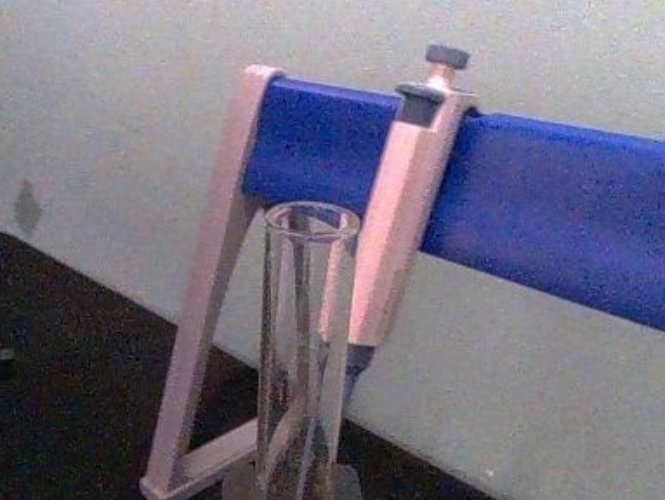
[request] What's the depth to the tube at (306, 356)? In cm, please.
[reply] About 11.7 cm.
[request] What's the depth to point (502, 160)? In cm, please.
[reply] About 30.2 cm.
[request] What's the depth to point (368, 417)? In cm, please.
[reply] About 53.0 cm.
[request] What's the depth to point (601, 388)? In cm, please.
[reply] About 41.8 cm.
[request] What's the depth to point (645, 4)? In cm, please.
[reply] About 36.2 cm.
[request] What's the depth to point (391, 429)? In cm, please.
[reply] About 51.9 cm.
